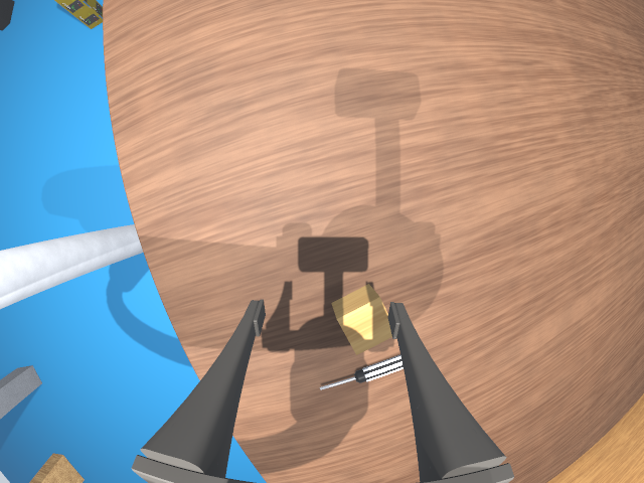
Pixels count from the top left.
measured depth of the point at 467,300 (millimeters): 288
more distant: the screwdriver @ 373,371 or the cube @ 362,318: screwdriver
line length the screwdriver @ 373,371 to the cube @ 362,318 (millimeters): 80
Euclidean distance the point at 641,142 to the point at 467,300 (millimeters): 502
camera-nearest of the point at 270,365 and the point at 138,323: point at 270,365
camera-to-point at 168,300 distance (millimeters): 262
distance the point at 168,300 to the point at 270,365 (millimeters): 122
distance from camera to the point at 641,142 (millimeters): 290
